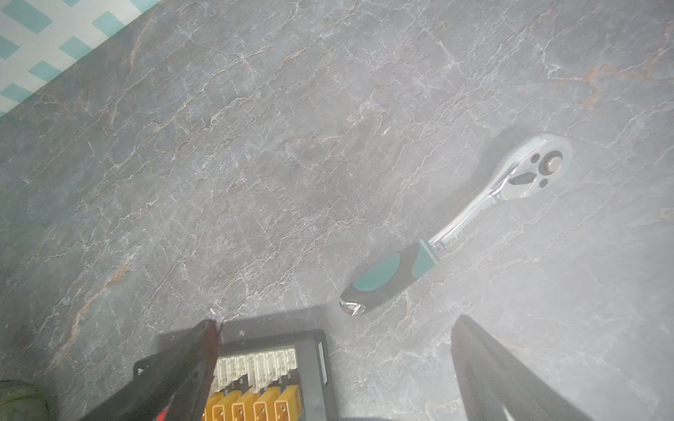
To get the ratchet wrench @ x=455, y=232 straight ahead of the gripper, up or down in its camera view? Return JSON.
{"estimate": "up"}
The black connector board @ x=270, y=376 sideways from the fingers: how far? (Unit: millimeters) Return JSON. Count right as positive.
{"right_mm": -39}
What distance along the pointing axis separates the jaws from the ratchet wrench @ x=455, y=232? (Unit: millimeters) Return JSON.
{"estimate_mm": 53}
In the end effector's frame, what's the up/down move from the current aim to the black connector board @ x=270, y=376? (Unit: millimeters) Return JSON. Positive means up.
{"up_mm": -66}
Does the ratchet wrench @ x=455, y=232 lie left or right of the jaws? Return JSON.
{"estimate": "right"}
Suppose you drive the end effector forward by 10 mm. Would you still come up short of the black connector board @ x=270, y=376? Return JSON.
{"estimate": true}
